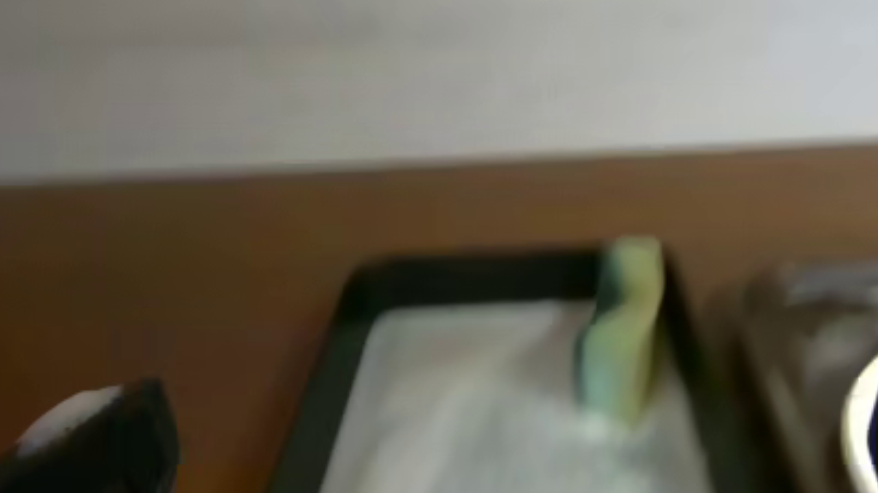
> Camera-to-dark tray at (398,282) range in metres? Number only.
0.431
> Measure the width of the sponge at (610,347) from the image. (Unit: metres) Number only.
0.033
> How far is the sponge at (610,347) from where the picture was taken in metres? Number only.
0.332
